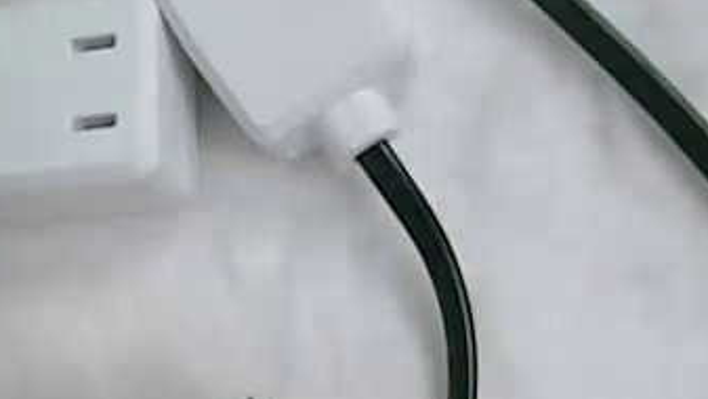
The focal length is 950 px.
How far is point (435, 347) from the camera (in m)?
0.141
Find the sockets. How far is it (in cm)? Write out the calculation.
Position in the image: (32, 99)
Edge pixels: (21, 8), (27, 197)
Size in pixels = sqrt((27 - 21)^2 + (197 - 8)^2) = 189 px
Real size: about 2.8 cm
Distance from the camera = focal length * real size / size in pixels = 950 * 2.8 / 189 = 14.1 cm
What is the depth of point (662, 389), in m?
0.135
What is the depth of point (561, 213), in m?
0.142
